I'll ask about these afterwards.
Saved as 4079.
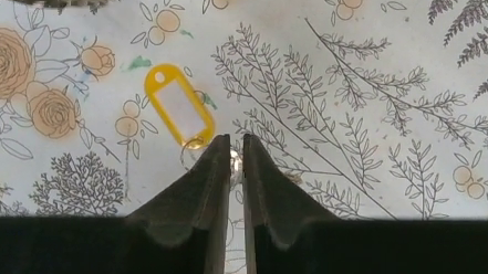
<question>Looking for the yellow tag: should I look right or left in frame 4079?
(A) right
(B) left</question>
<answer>B</answer>
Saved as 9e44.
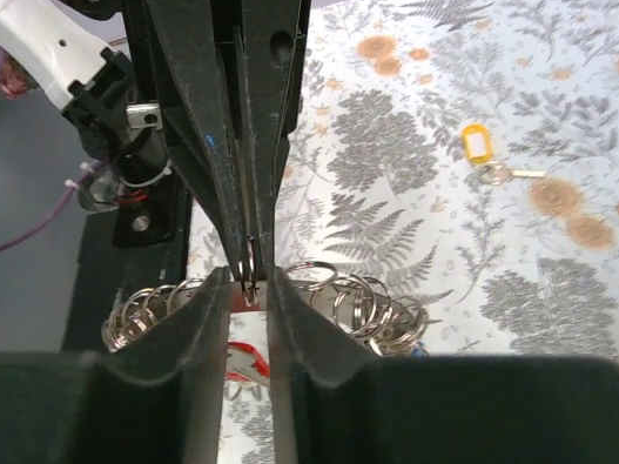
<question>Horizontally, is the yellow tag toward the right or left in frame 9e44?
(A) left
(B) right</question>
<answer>B</answer>
